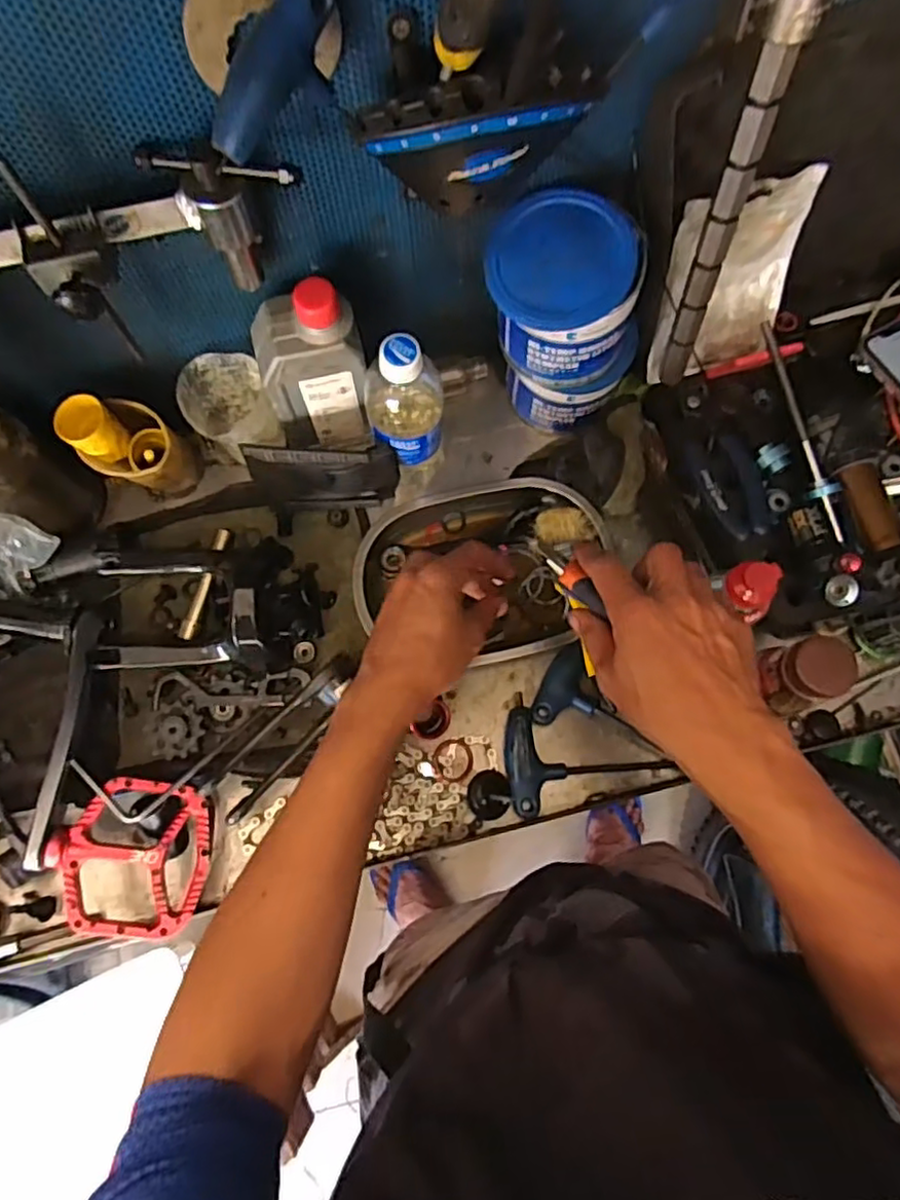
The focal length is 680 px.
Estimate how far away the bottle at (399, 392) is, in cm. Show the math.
Edges: (405, 333), (405, 468)
Actual size ≈ 11.1 cm
Size in pixels = 468 - 333 = 135 px
Depth = focal length * actual size / size in pixels = 680 * 11.1 / 135 = 55.9 cm
